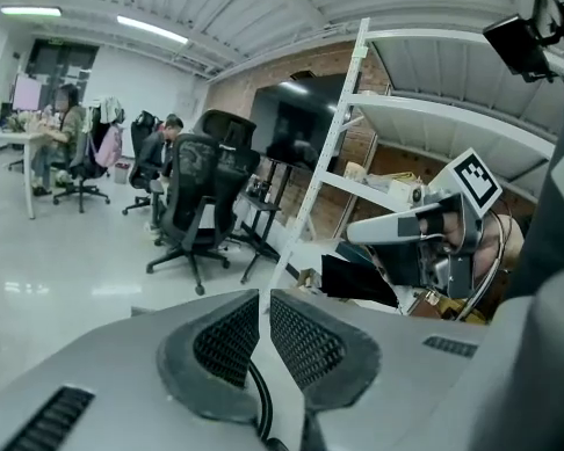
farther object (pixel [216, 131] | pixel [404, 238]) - Pixel [216, 131].
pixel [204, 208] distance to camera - 975 millimetres.
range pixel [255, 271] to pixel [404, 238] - 1588 millimetres.
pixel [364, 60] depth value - 1214 millimetres.
